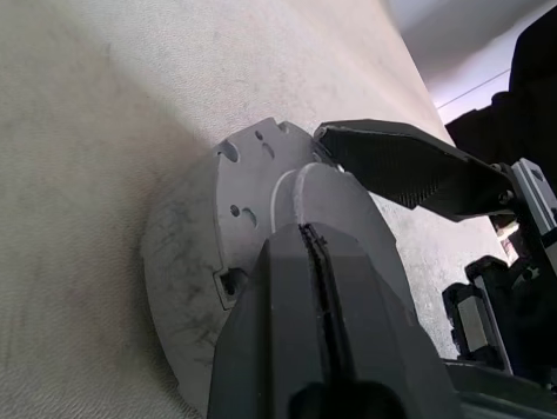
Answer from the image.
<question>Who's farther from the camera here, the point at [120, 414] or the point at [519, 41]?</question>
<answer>That's the point at [519, 41].</answer>
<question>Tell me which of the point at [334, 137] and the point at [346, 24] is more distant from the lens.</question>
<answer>I think the point at [346, 24].</answer>
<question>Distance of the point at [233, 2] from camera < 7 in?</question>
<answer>No.</answer>
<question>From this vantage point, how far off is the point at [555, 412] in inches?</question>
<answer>Approximately 3.8 in.</answer>
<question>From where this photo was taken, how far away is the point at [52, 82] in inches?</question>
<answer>4.7 in from the camera.</answer>
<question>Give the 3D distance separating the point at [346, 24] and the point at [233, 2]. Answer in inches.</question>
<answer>I'd say 8.9 in.</answer>
